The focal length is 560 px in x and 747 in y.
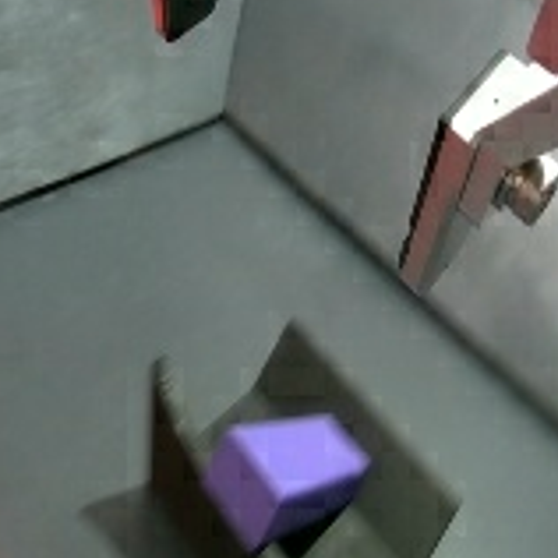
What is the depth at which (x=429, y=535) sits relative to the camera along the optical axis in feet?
0.942

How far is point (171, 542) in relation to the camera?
28.5cm

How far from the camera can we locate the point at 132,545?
0.280 m

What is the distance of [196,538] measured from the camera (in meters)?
0.272

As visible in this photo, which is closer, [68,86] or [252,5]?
[68,86]

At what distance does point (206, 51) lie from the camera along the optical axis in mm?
511

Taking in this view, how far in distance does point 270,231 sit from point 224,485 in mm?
237

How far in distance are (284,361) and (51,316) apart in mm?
153

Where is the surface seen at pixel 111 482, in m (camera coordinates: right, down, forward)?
(-0.090, 0.081, 0.297)

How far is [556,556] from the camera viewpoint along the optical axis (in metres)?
0.322

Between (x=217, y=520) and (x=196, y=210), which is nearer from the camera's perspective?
(x=217, y=520)

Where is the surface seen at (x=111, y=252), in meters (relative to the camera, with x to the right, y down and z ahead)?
(-0.122, -0.015, 0.398)

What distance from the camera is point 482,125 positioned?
0.337 ft

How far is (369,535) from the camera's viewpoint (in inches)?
11.75

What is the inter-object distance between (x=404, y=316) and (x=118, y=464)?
220 millimetres

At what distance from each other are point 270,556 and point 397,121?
30.6 cm

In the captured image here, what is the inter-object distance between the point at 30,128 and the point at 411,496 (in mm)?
329

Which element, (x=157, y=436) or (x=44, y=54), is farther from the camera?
(x=44, y=54)

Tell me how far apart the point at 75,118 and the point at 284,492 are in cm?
31.1

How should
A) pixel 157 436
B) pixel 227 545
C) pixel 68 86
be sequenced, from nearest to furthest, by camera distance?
1. pixel 227 545
2. pixel 157 436
3. pixel 68 86

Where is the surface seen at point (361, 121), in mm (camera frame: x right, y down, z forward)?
(70, -100, 464)

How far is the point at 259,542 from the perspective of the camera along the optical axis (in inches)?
8.64

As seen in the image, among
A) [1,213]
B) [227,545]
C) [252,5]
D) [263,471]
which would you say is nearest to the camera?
[263,471]
